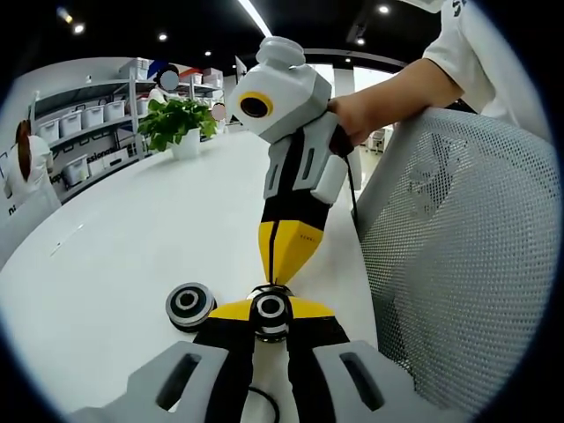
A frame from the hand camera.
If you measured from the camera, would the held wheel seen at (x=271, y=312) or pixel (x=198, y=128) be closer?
held wheel seen at (x=271, y=312)

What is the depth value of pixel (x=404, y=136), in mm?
194

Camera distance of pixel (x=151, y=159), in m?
0.897

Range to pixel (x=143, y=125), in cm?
56.3

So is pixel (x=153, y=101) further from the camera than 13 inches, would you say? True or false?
true

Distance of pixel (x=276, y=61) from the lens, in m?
0.104

